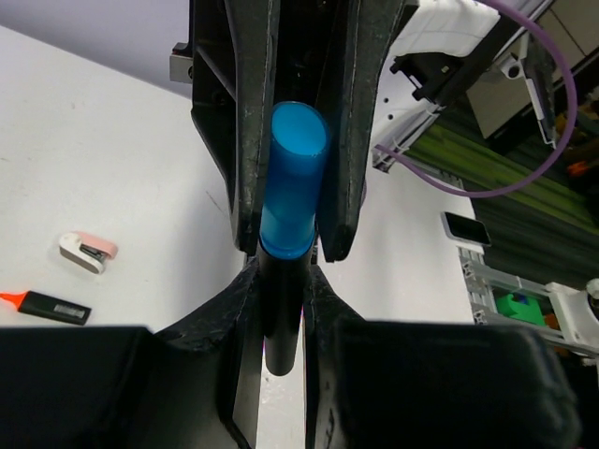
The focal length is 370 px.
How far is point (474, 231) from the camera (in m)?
0.94
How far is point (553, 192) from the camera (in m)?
3.49
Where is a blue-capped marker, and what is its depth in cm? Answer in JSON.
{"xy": [300, 139], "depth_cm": 8.4}
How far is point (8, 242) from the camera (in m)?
0.47
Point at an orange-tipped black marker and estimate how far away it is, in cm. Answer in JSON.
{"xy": [32, 303], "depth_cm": 43.5}
